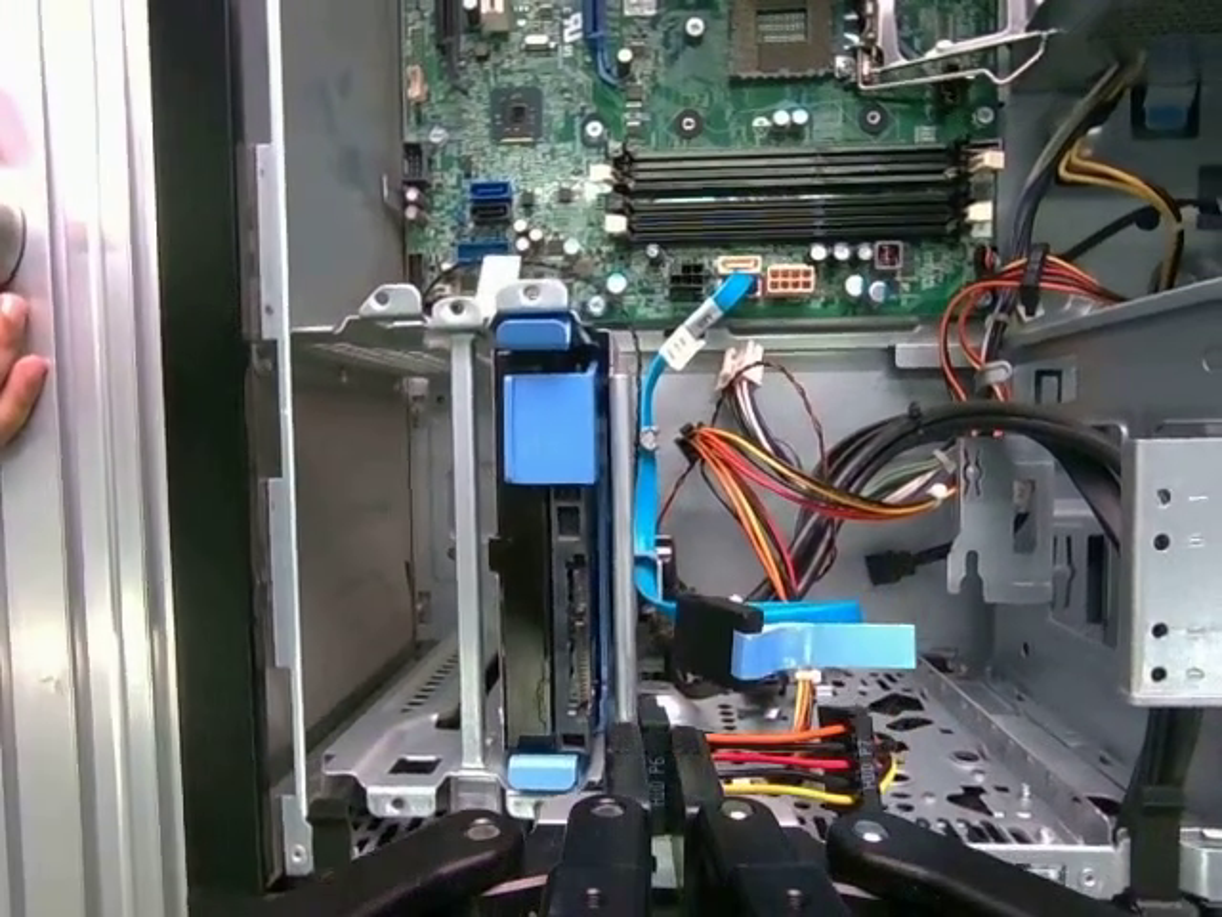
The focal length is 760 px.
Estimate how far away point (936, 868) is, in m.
0.097
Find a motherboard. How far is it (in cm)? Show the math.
Pixel: (646, 148)
Endpoints: (403, 163), (972, 163)
Size in pixels = 972 − 403 = 569 px
Real size ≈ 22.6 cm
Distance = focal length × real size ÷ size in pixels = 760 × 22.6 ÷ 569 = 30.2 cm
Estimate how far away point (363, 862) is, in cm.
9.7
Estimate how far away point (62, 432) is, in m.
0.353
